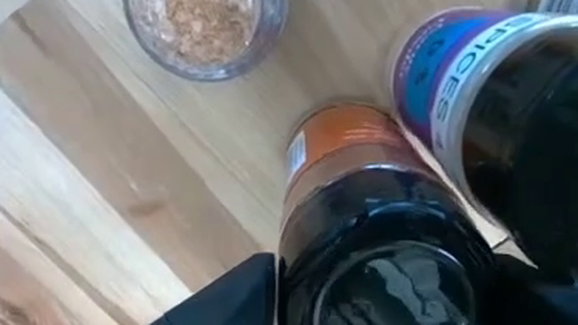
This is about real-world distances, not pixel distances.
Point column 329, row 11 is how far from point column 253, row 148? ~7.0 cm
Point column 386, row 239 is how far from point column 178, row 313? ~3.8 cm
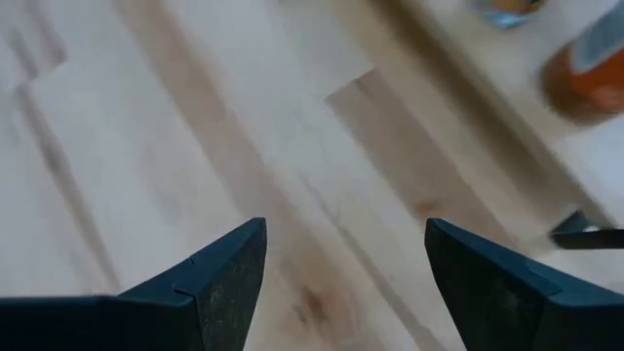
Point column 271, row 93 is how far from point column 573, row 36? ~18.3 cm
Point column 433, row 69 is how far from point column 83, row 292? ~26.6 cm
